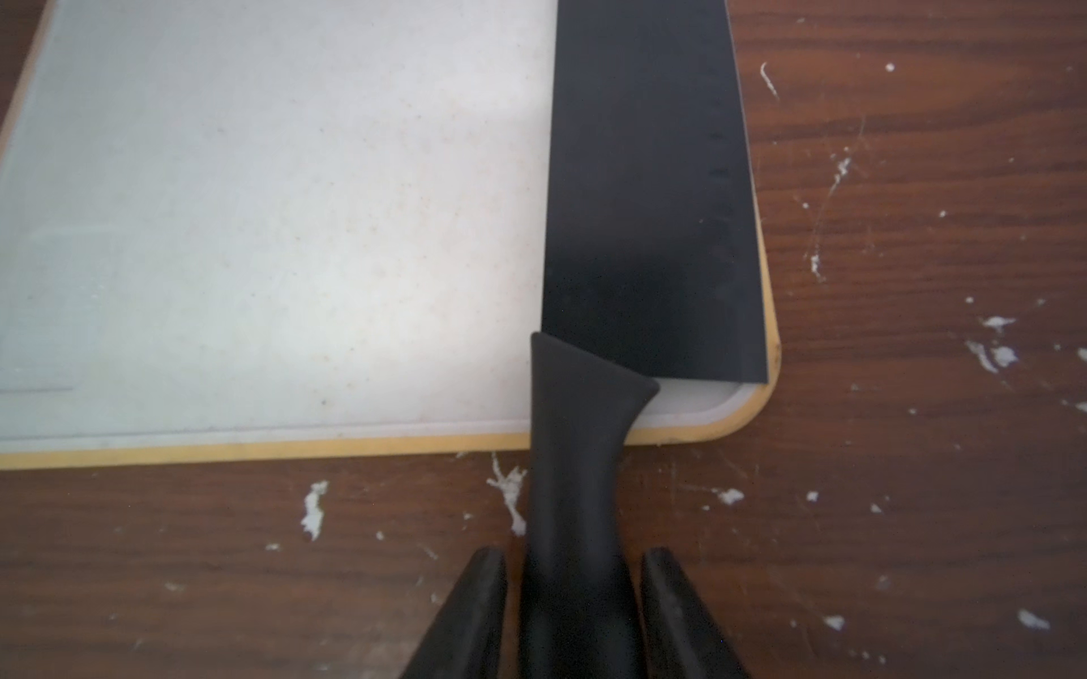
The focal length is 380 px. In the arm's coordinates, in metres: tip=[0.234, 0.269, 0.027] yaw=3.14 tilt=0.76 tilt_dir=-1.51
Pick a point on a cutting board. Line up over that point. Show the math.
Cutting board: pixel (273, 171)
Spot straight below the gripper: (558, 556)
Error right in the image ≈ -0.102 m
Error up in the image ≈ 0.113 m
Image right, in the arm's axes = (cos(yaw), sin(yaw)) = (cos(3.14), sin(3.14)) = (-1.000, 0.002)
Image up, in the arm's axes = (-sin(yaw), cos(yaw)) = (-0.002, -1.000)
Move = error right × image right + error up × image up = -0.102 × (-1.000, 0.002) + 0.113 × (-0.002, -1.000) = (0.102, -0.113) m
New position = tip + move = (0.234, 0.269) + (0.102, -0.113) = (0.336, 0.156) m
Length of the move = √(0.102² + (-0.113)²) = 0.152 m
Lined up already (within 0.02 m)? 0.152 ≥ 0.02, so no
